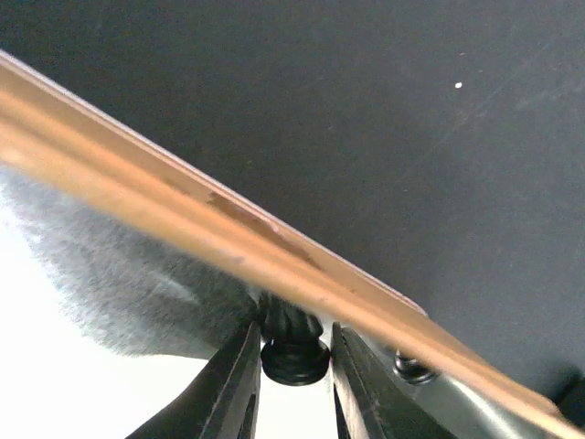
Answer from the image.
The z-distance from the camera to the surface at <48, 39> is 0.067 meters.
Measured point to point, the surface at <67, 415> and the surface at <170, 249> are 0.048 meters apart.
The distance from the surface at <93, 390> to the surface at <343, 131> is 0.090 meters.
